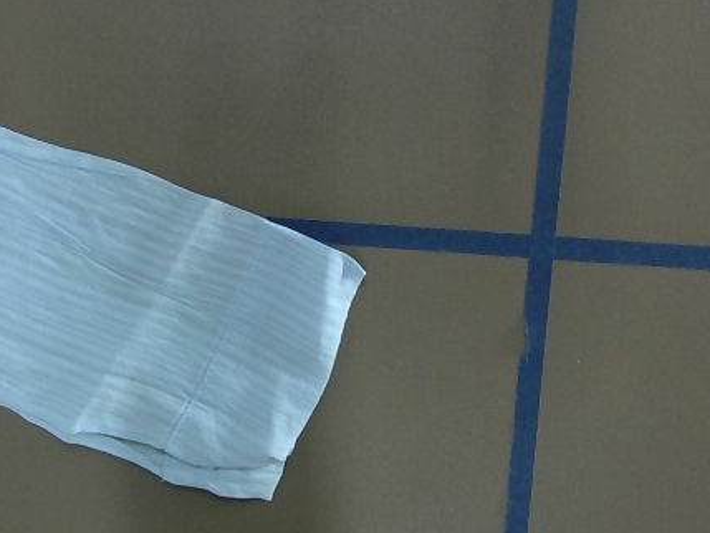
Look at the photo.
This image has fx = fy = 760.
Can you estimate how far the surface at (100, 12) is from the surface at (351, 58)? Answer: 11cm
what is distance of the surface at (442, 316) to the camera Answer: 33cm
How much distance lies between the surface at (556, 364) and the surface at (692, 517), point to point? Answer: 9cm
What's the depth to the surface at (556, 364)? Answer: 33cm
How far do you reckon the surface at (118, 95) is from the surface at (67, 121)? Answer: 3cm
Does the surface at (67, 121) lie beyond 50cm of the camera? Answer: no
